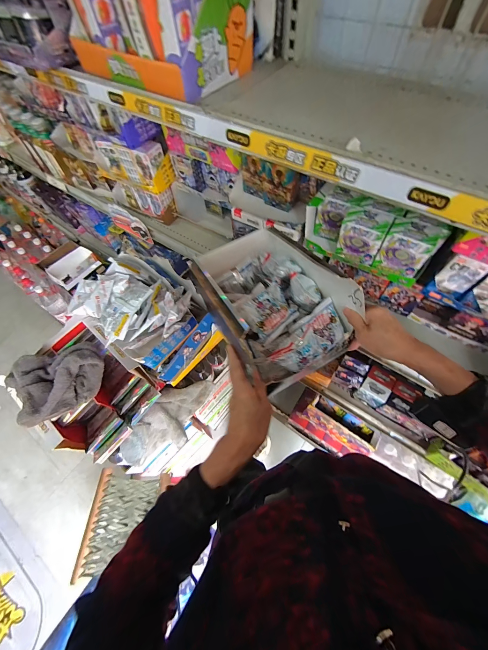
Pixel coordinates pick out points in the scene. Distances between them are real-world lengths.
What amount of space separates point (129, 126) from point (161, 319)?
49.4 centimetres

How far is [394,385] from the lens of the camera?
75.3cm

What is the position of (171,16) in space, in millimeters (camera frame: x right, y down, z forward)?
(-101, -432, 373)

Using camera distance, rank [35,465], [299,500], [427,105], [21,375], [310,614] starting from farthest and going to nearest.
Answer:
[35,465] → [21,375] → [427,105] → [299,500] → [310,614]

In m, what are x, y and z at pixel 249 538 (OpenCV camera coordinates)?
(0.005, 0.186, 0.232)

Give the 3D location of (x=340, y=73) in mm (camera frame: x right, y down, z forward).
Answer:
(176, -458, 485)

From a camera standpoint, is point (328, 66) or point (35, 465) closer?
point (328, 66)

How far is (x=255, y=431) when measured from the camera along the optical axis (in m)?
0.335

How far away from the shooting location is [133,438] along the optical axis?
67.8 centimetres

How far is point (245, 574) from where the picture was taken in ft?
0.664

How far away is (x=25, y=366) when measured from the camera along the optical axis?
56.4 centimetres

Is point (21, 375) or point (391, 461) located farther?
point (391, 461)

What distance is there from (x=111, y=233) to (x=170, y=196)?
1.581ft

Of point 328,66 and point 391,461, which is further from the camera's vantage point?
point 391,461

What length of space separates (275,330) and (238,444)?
0.174 metres

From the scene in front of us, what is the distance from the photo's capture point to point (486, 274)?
467 millimetres

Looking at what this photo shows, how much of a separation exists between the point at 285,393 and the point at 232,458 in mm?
922

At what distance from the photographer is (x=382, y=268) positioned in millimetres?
571

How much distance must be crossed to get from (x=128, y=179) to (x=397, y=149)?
28.81 inches

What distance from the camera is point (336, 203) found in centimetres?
55.1

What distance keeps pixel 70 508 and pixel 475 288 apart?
5.480 feet

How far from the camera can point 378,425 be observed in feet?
2.690

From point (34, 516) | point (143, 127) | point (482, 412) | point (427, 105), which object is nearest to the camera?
point (482, 412)
